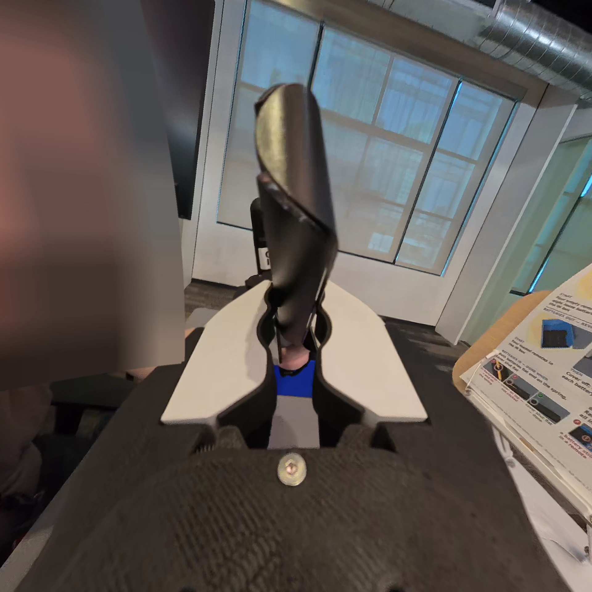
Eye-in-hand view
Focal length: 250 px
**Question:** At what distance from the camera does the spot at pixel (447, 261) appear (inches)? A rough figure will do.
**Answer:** 129 inches

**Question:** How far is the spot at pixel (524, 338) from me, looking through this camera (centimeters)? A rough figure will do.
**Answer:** 42 centimeters

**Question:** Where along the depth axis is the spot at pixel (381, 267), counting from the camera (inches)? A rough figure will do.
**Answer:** 126 inches

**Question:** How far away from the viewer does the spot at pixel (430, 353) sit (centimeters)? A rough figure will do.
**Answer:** 276 centimeters

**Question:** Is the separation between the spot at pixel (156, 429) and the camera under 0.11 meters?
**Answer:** Yep

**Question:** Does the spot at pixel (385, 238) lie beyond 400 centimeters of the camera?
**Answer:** Nope

